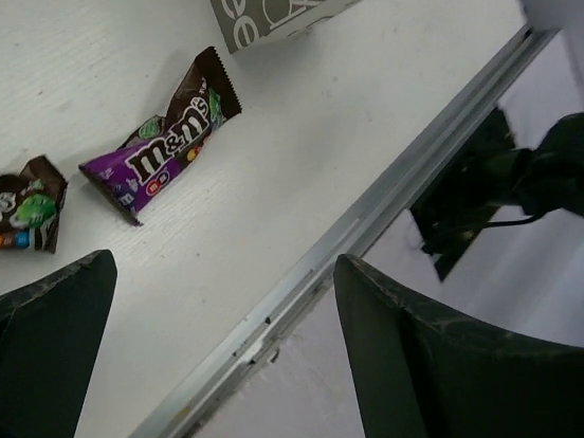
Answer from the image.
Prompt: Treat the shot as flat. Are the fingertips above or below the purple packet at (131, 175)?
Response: below

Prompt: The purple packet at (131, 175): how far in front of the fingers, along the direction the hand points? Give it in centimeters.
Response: ~10.3 cm

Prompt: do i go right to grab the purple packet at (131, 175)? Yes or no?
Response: no

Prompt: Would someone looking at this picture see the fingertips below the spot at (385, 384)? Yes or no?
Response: no

